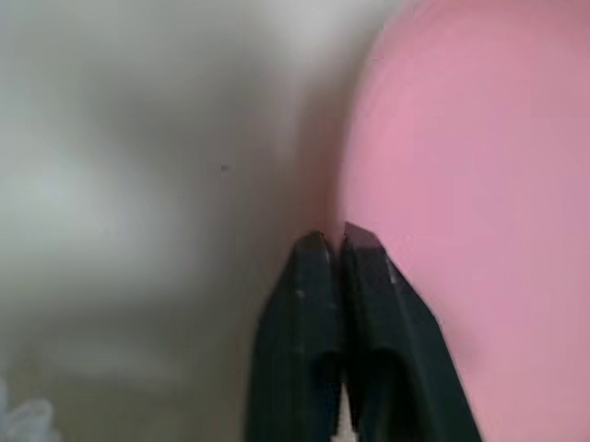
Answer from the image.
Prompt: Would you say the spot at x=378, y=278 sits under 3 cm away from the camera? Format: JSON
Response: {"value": false}

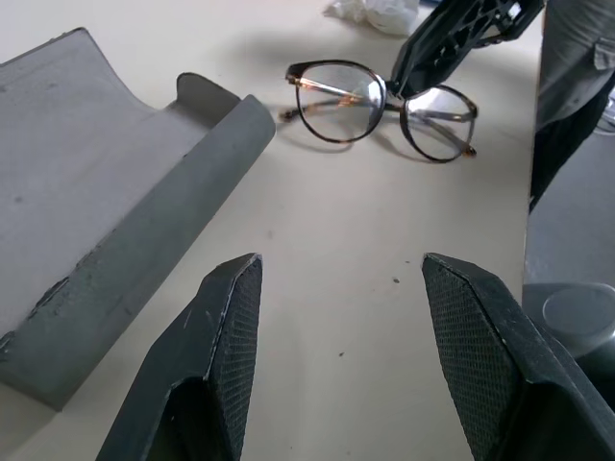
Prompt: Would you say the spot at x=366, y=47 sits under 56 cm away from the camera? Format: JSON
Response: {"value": true}

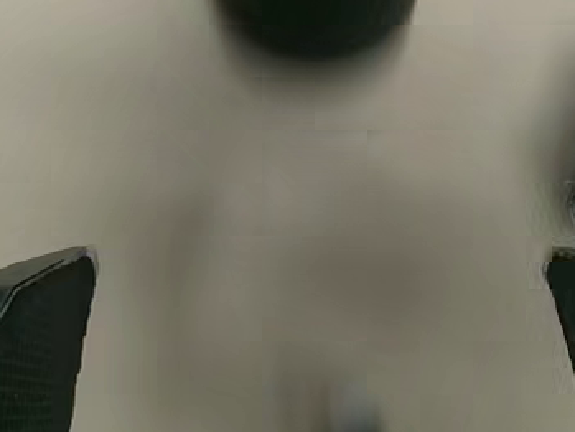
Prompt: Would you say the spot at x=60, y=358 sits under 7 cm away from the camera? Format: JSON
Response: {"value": false}

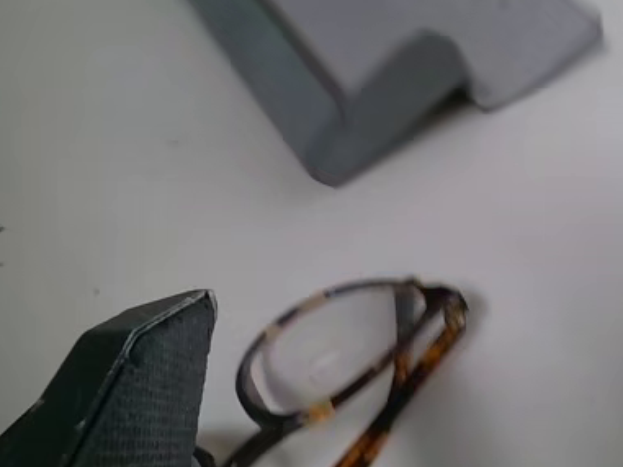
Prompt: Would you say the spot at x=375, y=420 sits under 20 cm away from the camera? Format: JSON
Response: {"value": true}

